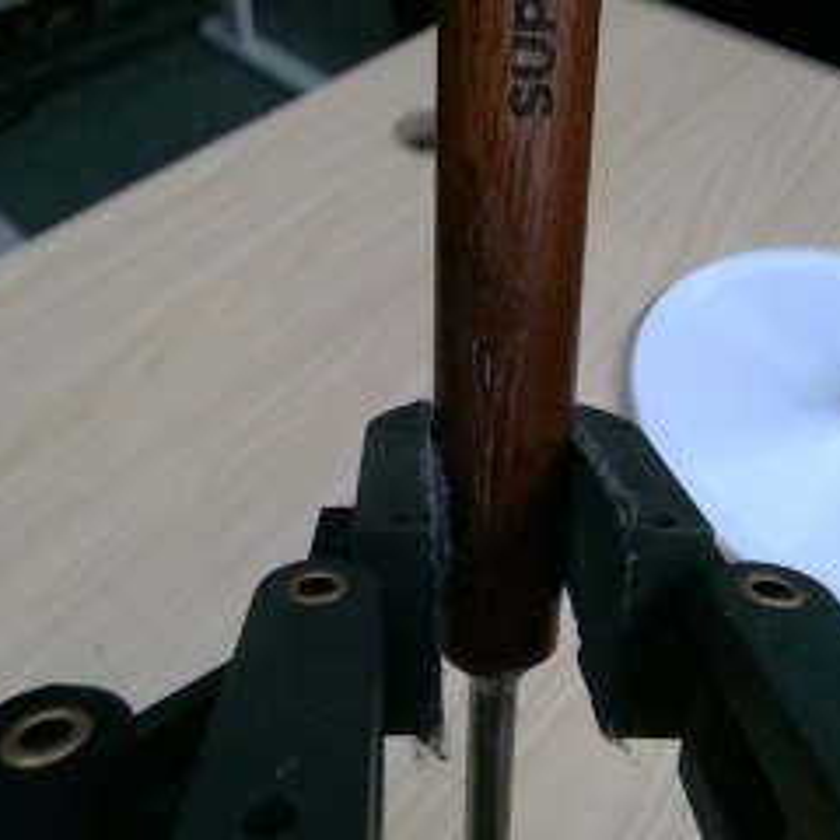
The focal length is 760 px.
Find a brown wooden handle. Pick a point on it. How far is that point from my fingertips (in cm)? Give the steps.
Where the fingertips would meet: pixel (495, 470), depth ≈ 11.4 cm
Brown wooden handle: pixel (516, 47), depth ≈ 8.0 cm
Forward = object depth - fingertip depth = 8.0 - 11.4 = -3.4 cm
Right of the fingertips ≈ -0.1 cm
Down from the fingertips ≈ -4.7 cm
Distance = sqrt(forward^2 + right^2 + down^2) = sqrt((-3.4)^2 + (-0.1)^2 + (-4.7)^2) = 5.8 cm
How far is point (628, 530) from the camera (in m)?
0.076
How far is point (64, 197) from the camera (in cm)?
147.0
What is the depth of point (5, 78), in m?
1.704
